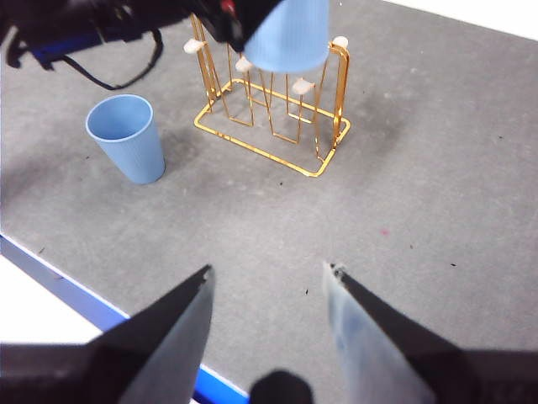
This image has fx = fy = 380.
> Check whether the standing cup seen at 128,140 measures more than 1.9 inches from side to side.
Yes
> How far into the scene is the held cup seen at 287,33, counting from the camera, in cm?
29.7 centimetres
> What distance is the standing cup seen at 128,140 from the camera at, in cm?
45.7 centimetres
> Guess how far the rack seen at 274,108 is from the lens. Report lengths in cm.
62.5 centimetres
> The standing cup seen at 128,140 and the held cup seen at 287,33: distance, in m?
0.253 metres
